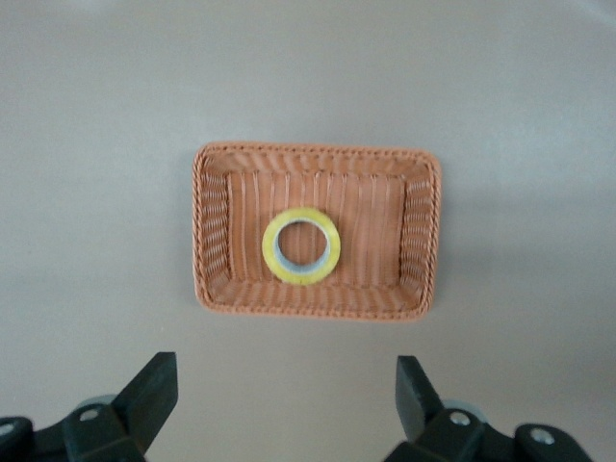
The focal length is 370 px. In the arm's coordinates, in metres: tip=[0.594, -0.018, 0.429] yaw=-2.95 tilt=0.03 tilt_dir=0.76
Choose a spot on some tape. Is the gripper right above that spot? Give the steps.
Tape: pixel (273, 251)
Where the gripper would land: (312, 246)
Offset right in the image ≈ -0.054 m
Offset up in the image ≈ -0.002 m
Image right, in the arm's axes = (cos(yaw), sin(yaw)) = (cos(-2.95), sin(-2.95)) = (-0.982, -0.190)
Image up, in the arm's axes = (-sin(yaw), cos(yaw)) = (0.190, -0.982)
Move = offset right × image right + offset up × image up = -0.054 × (-0.982, -0.190) + (-0.002) × (0.190, -0.982) = (0.053, 0.012) m
Goal = tip + move = (0.594, -0.018) + (0.053, 0.012) = (0.647, -0.006) m
Distance to move = √(0.053² + 0.012²) = 0.054 m
Lined up (within 0.02 m)? 0.054 ≥ 0.02, so no
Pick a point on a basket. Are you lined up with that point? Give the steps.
Basket: pixel (314, 151)
Where the gripper would land: (312, 246)
Offset right in the image ≈ 0.008 m
Offset up in the image ≈ 0.139 m
Image right, in the arm's axes = (cos(yaw), sin(yaw)) = (cos(-2.95), sin(-2.95)) = (-0.982, -0.190)
Image up, in the arm's axes = (-sin(yaw), cos(yaw)) = (0.190, -0.982)
Move = offset right × image right + offset up × image up = 0.008 × (-0.982, -0.190) + 0.139 × (0.190, -0.982) = (0.019, -0.138) m
Goal = tip + move = (0.594, -0.018) + (0.019, -0.138) = (0.613, -0.156) m
Distance to move = √(0.019² + (-0.138)²) = 0.139 m
Lined up (within 0.02 m)? 0.139 ≥ 0.02, so no
